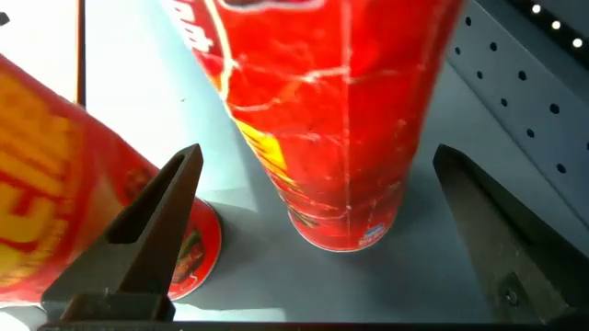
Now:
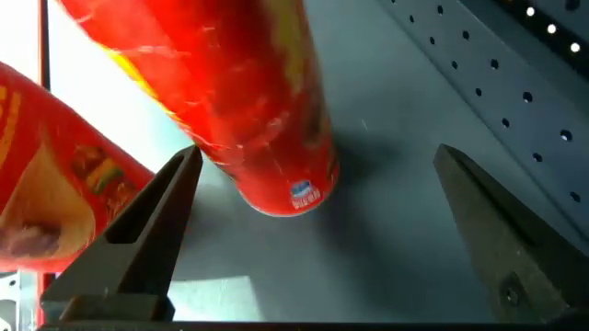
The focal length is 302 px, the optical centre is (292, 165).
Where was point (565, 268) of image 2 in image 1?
on the gripper
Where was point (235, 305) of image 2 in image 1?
out of view
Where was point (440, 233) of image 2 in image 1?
hidden
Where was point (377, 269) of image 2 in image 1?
[428, 314]
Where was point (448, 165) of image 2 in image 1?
on the gripper
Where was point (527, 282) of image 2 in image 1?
on the gripper
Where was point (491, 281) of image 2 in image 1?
on the gripper
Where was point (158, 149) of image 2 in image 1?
hidden
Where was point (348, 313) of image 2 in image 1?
out of view
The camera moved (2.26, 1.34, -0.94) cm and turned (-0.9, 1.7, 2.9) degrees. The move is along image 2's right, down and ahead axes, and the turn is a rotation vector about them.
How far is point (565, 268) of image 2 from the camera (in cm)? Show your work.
In image 1: it moves with the camera, so can't triangulate
Depth by eye ≈ 6.8 cm
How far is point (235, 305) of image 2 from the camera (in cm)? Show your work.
In image 1: out of view, so can't triangulate
Depth by eye ≈ 17.3 cm
